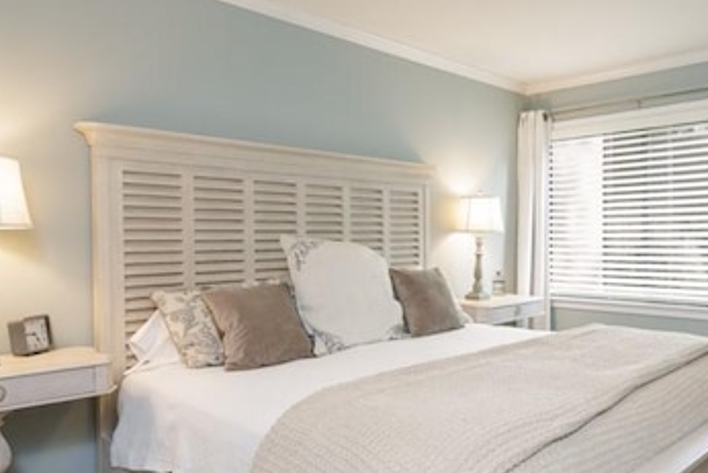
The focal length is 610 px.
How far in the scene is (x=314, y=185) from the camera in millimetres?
3502

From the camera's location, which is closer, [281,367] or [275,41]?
[281,367]

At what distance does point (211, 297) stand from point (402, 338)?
935mm

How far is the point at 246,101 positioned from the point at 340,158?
23.1 inches

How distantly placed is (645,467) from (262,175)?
232 cm

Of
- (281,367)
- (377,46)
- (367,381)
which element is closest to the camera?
(367,381)

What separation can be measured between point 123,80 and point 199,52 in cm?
41

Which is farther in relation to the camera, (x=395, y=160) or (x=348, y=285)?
(x=395, y=160)

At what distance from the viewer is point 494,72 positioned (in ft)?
15.0

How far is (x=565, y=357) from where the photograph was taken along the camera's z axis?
2.27m

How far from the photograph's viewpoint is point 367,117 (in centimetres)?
388

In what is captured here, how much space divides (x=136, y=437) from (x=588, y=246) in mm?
3454

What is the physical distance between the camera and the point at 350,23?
367 cm

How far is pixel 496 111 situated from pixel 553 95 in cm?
52

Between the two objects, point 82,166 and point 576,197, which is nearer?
point 82,166

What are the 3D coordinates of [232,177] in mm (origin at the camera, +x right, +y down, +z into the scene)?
(-575, -289, 3189)

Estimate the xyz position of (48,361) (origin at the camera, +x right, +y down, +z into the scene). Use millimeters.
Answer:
(-1084, 459, 2441)

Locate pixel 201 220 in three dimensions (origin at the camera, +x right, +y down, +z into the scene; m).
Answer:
(-0.70, -0.07, 3.09)

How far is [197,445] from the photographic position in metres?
2.09

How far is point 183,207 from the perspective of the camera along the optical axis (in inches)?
119

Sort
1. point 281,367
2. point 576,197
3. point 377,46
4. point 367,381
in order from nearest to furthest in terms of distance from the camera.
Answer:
point 367,381
point 281,367
point 377,46
point 576,197

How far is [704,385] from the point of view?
82.1 inches

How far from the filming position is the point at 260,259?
3.29 metres
